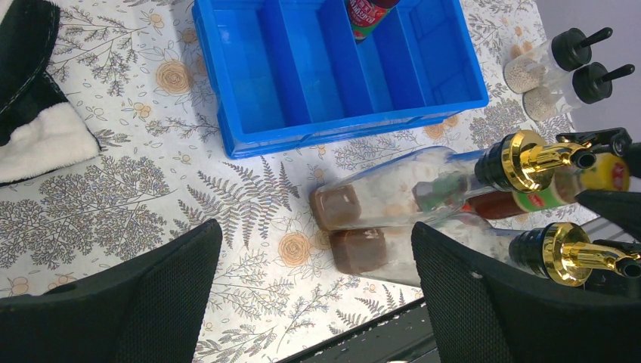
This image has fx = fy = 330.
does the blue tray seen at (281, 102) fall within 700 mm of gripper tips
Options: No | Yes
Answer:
Yes
